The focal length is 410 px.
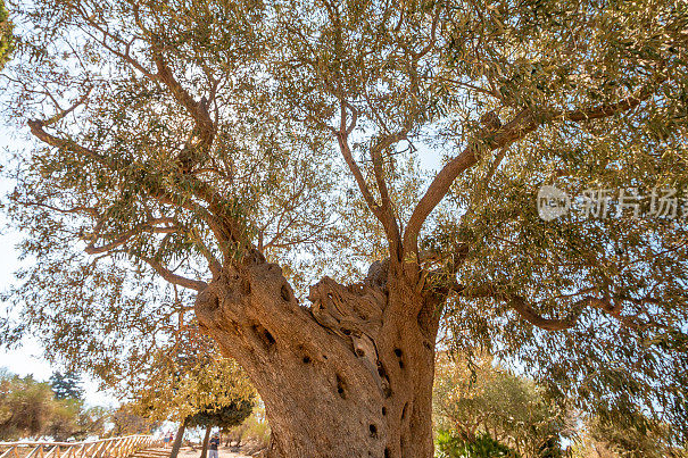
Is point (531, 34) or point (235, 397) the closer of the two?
point (531, 34)

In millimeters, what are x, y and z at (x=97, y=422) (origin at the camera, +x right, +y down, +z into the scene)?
(-19241, 14938, 32719)

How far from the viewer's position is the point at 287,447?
5887mm

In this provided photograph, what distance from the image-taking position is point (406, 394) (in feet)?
21.2

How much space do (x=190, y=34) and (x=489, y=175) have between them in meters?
4.80

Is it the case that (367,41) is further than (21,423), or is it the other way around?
(21,423)

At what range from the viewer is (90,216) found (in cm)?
681

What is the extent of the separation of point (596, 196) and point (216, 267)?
5700mm

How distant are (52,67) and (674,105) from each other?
9.17 m

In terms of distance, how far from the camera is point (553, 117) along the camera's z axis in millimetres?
4911

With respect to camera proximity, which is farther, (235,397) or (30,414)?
(30,414)

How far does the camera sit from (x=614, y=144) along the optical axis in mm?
4848

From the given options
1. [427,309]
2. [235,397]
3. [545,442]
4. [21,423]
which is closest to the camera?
[427,309]

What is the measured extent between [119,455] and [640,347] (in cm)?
2398

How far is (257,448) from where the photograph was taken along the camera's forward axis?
33.6 meters

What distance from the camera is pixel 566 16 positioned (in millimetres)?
4517

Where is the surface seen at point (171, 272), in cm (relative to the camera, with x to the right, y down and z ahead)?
(-318, 77, 758)

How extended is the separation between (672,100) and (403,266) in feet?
13.3

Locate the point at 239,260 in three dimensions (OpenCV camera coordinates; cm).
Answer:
(-147, 43, 576)

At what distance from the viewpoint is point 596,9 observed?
4512 millimetres

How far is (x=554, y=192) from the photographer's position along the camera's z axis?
19.6 feet

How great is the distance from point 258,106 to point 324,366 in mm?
4330

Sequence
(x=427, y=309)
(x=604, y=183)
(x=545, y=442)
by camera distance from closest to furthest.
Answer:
(x=604, y=183) → (x=427, y=309) → (x=545, y=442)
